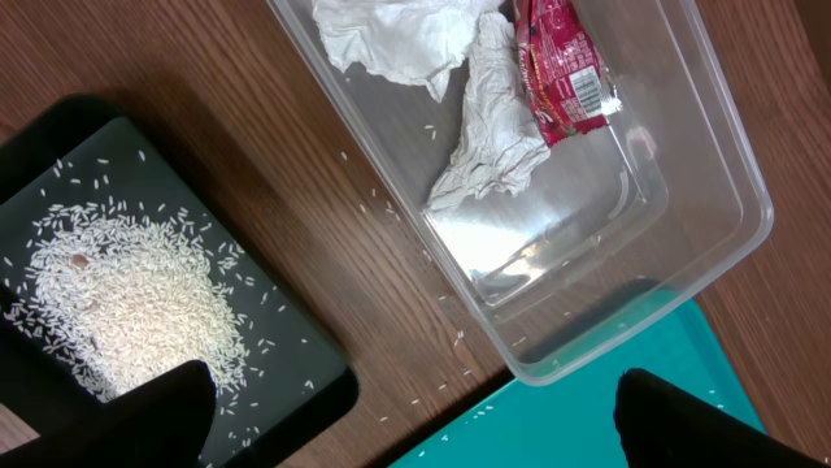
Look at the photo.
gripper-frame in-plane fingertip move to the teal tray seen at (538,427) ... right 0.11 m; down 0.25 m
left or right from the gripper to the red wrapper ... right
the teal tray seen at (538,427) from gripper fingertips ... 0.33 m
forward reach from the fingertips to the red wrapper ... 0.23 m
